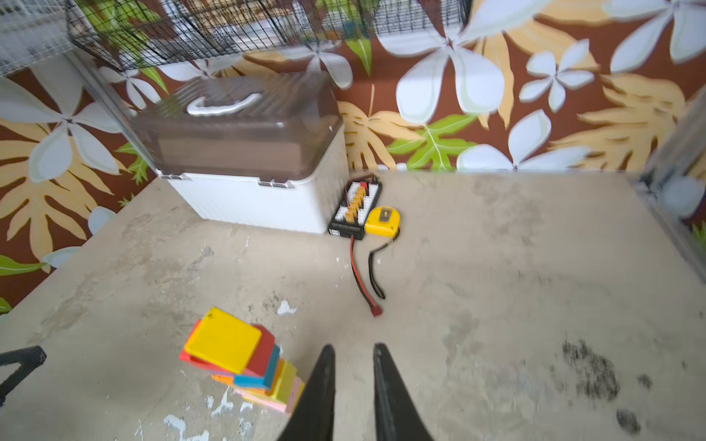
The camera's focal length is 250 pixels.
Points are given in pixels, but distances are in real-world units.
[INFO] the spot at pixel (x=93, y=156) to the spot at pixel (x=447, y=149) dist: 87.7 centimetres
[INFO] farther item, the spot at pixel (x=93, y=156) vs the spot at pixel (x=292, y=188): The spot at pixel (x=93, y=156)
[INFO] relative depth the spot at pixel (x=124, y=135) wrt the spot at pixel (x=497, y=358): 40.2 centimetres
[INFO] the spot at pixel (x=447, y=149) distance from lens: 53.3 centimetres
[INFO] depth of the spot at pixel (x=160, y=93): 61.7 centimetres
